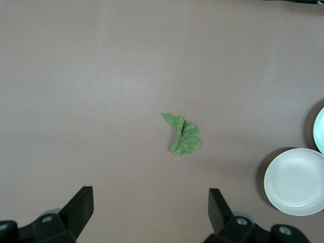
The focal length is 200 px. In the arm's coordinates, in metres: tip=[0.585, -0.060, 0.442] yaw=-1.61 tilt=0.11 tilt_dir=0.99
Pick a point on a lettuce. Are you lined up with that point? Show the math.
Lettuce: pixel (185, 135)
Spot straight below the gripper: (173, 138)
Gap right in the picture ≈ 0.035 m
Gap up in the picture ≈ 0.009 m
Picture right, in the arm's axes = (cos(yaw), sin(yaw)) = (cos(-1.61), sin(-1.61)) = (-0.039, -0.999)
Picture up, in the arm's axes = (-sin(yaw), cos(yaw)) = (0.999, -0.039)
Move = gap right × picture right + gap up × picture up = 0.035 × (-0.039, -0.999) + 0.009 × (0.999, -0.039) = (0.008, -0.035) m
Goal = tip + move = (0.585, -0.060) + (0.008, -0.035) = (0.593, -0.095) m
Distance to move = √(0.008² + (-0.035)²) = 0.036 m
Lined up (within 0.02 m)? 0.036 ≥ 0.02, so no
